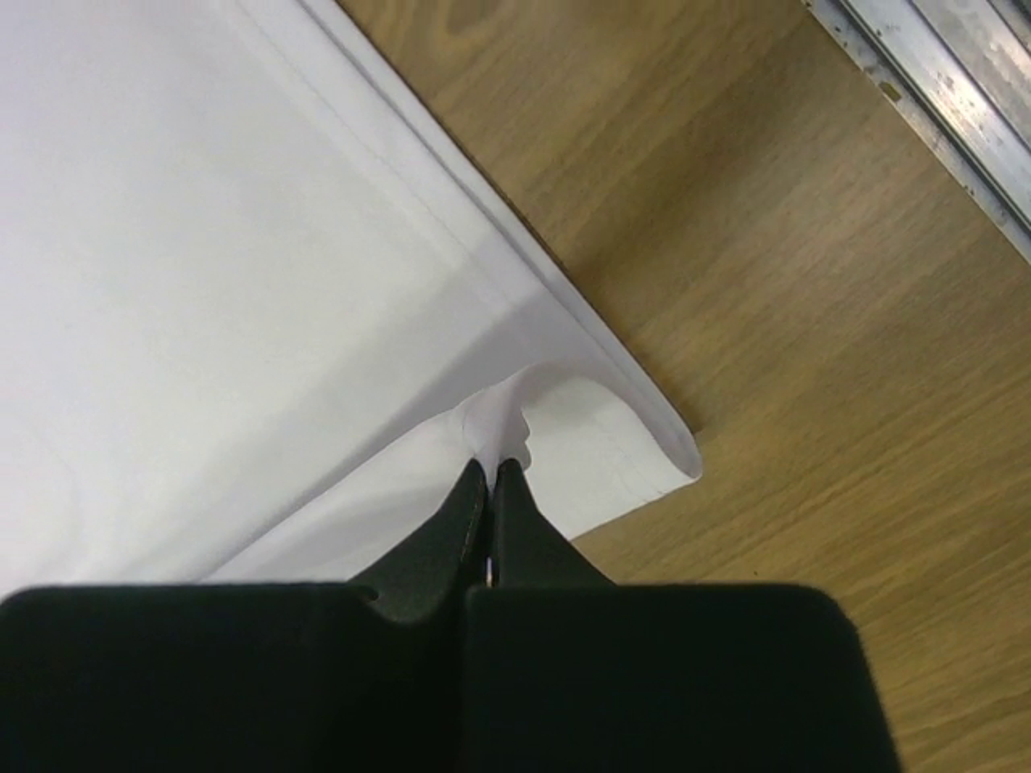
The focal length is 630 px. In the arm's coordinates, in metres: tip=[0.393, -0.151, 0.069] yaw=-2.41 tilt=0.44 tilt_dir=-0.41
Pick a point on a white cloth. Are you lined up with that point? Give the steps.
White cloth: pixel (277, 310)
Spot straight below the gripper: (528, 386)
Error right in the picture: about -0.082 m
Error up in the picture: about 0.018 m
Picture right, in the arm's axes = (cos(yaw), sin(yaw)) = (cos(-2.41), sin(-2.41)) = (-0.744, -0.668)
Picture up, in the arm's axes = (-sin(yaw), cos(yaw)) = (0.668, -0.744)
Move = error right * picture right + error up * picture up = -0.082 * (-0.744, -0.668) + 0.018 * (0.668, -0.744) = (0.073, 0.041) m
Target = tip + move = (0.393, -0.151) + (0.073, 0.041) = (0.466, -0.110) m
Distance to move = sqrt(0.073^2 + 0.041^2) = 0.084 m
Lined up (within 0.02 m)? 0.084 >= 0.02, so no
